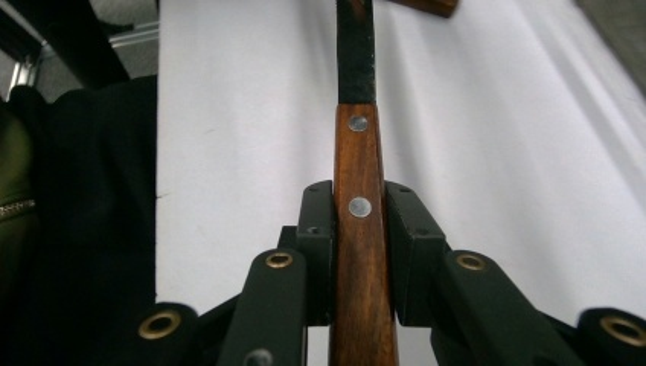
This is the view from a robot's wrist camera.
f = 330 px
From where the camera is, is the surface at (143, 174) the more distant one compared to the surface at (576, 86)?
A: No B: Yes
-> B
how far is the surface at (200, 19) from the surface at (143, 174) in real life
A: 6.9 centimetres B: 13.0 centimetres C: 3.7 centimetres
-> B
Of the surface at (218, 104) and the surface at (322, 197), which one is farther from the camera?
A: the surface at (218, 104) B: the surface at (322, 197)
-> A
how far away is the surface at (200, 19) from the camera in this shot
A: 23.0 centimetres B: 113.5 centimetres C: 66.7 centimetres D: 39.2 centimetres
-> A
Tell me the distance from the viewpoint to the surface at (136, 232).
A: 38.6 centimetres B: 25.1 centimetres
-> B
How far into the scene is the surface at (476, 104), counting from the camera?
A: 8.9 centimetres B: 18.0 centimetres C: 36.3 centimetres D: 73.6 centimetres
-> B
